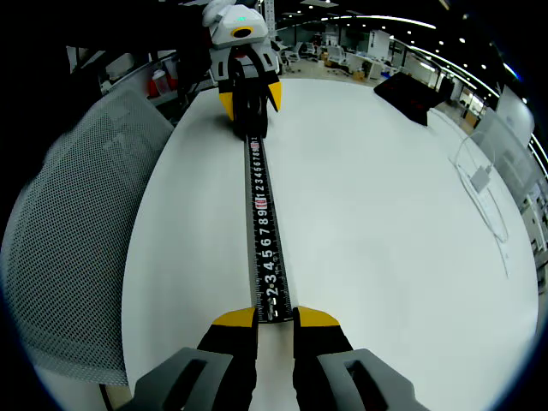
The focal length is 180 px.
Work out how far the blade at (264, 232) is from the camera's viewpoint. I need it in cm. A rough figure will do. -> 15 centimetres
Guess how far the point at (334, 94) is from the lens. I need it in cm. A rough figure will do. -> 36 centimetres
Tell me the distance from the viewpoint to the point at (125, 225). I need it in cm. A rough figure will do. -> 18 centimetres
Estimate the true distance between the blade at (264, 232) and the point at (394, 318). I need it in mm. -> 137 millimetres
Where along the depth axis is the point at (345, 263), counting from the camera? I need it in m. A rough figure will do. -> 0.14 metres
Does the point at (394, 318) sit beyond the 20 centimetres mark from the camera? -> nope
